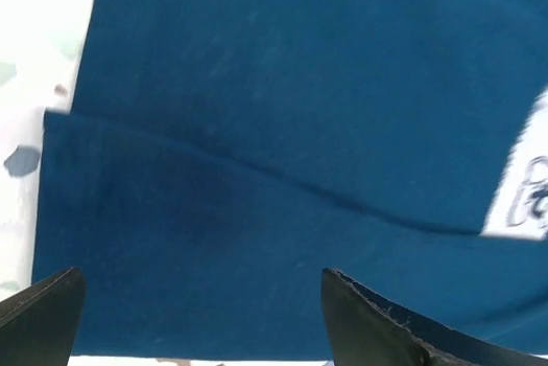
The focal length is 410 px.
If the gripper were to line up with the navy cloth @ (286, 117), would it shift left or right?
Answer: That's right.
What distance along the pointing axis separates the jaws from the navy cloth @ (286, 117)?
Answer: Looks like 9.0 centimeters.
